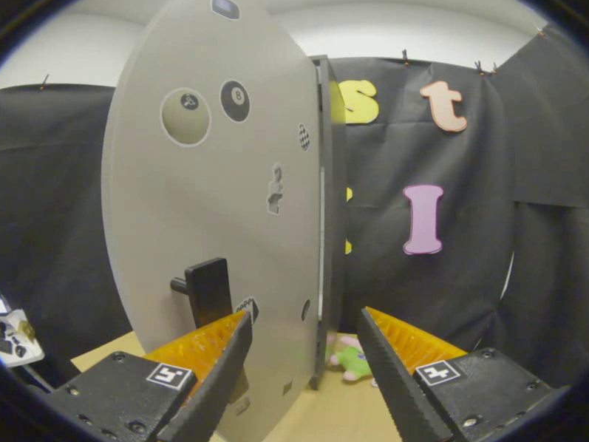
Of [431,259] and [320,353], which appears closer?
[320,353]

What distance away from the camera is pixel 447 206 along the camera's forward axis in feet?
2.732

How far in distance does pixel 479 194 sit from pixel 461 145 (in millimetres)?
243

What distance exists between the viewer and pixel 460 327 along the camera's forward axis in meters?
0.860

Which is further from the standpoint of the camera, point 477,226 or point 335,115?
point 477,226

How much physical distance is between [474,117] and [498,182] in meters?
0.337

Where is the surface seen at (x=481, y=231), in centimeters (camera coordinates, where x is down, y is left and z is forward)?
(4.5, -78.3, 79.5)

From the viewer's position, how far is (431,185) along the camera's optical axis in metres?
0.841

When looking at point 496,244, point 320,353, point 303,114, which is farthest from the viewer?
point 496,244

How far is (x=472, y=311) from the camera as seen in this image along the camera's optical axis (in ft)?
2.736

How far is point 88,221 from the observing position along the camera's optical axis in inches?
36.77

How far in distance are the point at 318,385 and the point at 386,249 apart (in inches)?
25.08

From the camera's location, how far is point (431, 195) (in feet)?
2.770

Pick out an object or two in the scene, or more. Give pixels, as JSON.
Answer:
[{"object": "desk", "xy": [327, 424]}]

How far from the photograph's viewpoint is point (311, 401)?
48.1cm

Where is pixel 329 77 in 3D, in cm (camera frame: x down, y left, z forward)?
(-32.6, -6.8, 39.8)

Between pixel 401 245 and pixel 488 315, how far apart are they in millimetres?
662

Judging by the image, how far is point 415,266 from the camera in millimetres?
900
